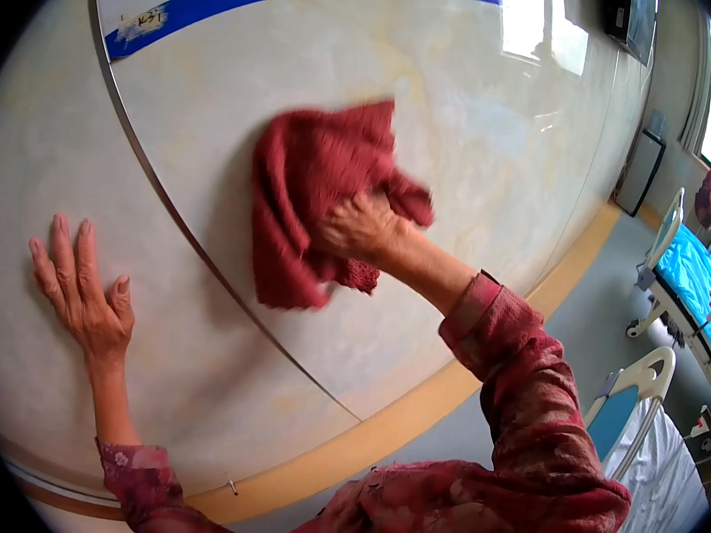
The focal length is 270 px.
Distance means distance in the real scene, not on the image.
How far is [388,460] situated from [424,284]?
44.60 inches

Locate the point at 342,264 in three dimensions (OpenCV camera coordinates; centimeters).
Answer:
(-1.6, -0.2, 33.0)

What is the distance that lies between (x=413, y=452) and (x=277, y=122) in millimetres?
1309

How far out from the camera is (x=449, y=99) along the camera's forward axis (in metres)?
0.25

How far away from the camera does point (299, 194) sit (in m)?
0.21

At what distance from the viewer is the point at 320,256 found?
0.30 meters

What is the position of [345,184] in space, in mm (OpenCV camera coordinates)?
(-9, -68, 221)

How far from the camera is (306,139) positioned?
0.612ft

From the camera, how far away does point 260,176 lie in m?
0.19

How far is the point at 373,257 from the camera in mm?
265

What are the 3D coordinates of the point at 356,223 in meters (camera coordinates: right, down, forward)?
(0.001, -0.039, 0.250)

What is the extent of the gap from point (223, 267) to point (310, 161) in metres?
0.14

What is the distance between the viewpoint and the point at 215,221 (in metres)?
0.21

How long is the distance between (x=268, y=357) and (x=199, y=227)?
0.24 m

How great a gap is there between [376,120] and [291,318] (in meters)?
0.26

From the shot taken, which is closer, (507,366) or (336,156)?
(336,156)

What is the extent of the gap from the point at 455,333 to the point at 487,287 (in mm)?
62

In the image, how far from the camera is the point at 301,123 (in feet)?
0.58

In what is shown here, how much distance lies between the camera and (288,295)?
0.24 meters
